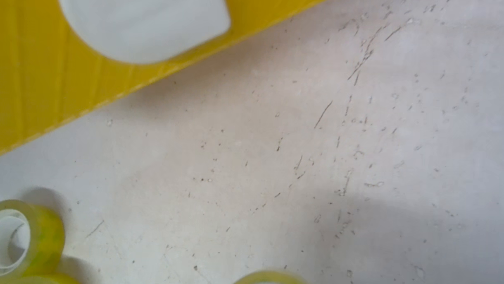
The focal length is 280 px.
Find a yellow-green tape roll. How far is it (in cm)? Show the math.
Position in the image: (16, 239)
Edge pixels: (3, 201), (23, 276)
Span in the image = √((23 − 3)² + (276 − 201)²) = 78 px
Real span ≈ 4.5 cm
Distance = focal length × real span ÷ span in the image = 280 × 4.5 ÷ 78 = 16.2 cm
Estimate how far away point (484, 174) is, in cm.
15.4
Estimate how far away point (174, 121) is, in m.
0.185
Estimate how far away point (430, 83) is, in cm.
17.1
